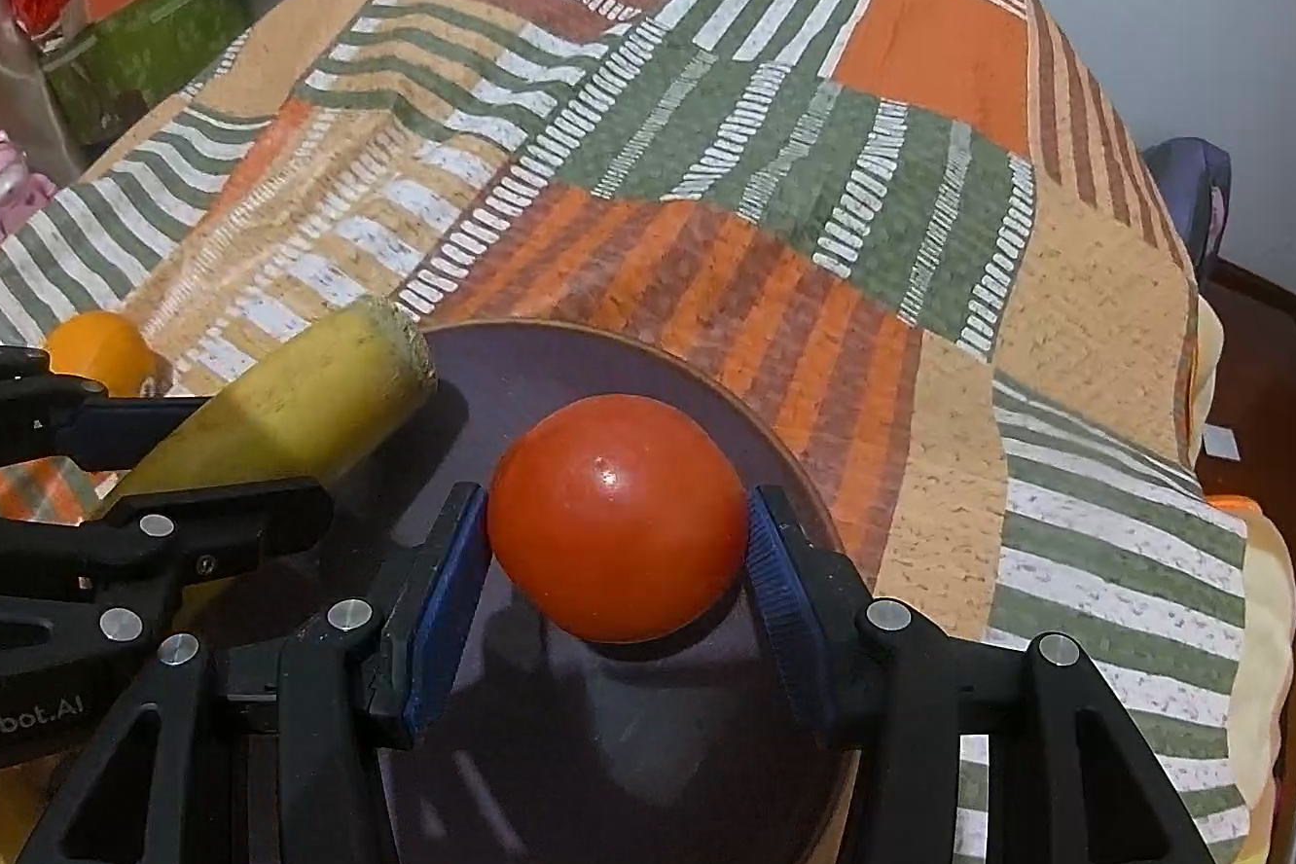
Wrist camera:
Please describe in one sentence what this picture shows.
A black gripper with blue finger pads holds a round red item over a dark plate on a patterned cloth, while another black gripper is beside a yellow-green cylindrical object at the left.
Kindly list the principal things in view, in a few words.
Tomato, dark plate, patterned cloth, black grippers, yellow-green cylindrical object, orange round object
Before I do anything, I need to know how wide the red tomato seen at (616, 512) is. Use cm. Number only.
4.6
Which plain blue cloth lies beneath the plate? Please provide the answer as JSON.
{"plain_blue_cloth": false, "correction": "The cloth beneath the plate is a multicoloured patchwork pattern with stripes in orange, green, white, tan and brown."}
